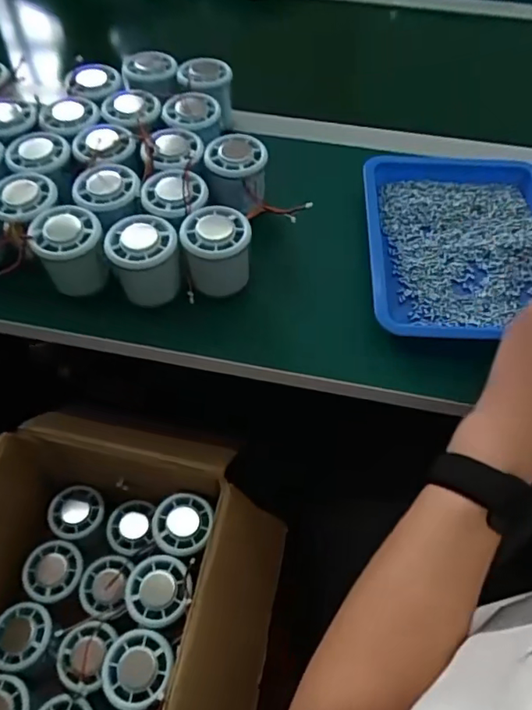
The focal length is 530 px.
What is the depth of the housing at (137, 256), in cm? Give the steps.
Endpoints: (141, 214), (141, 307)
Actual span ≈ 7.9 cm
Span in the image = 307 - 214 = 93 px
Depth = focal length · actual span / span in the image = 530 · 7.9 / 93 = 45.0 cm
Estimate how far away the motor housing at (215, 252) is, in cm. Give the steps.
Endpoints: (215, 205), (215, 298)
Actual span ≈ 8.0 cm
Span in the image = 298 - 205 = 93 px
Depth = focal length · actual span / span in the image = 530 · 8.0 / 93 = 45.6 cm
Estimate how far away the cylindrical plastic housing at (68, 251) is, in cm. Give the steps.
Endpoints: (68, 204), (68, 296)
Actual span ≈ 7.8 cm
Span in the image = 296 - 204 = 92 px
Depth = focal length · actual span / span in the image = 530 · 7.8 / 92 = 44.9 cm
